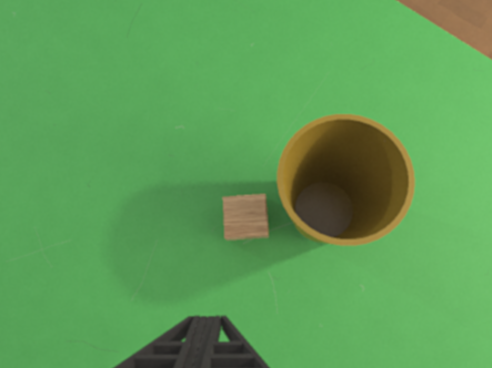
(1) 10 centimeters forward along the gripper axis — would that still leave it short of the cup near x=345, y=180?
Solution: yes
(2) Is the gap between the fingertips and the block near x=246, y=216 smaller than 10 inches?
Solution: yes
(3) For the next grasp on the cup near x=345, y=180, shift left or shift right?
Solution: right
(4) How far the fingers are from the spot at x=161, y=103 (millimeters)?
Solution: 244 millimeters
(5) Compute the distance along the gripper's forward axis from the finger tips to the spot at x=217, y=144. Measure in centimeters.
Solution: 20.7 centimeters
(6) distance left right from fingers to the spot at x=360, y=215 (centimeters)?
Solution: right 8.4 centimeters
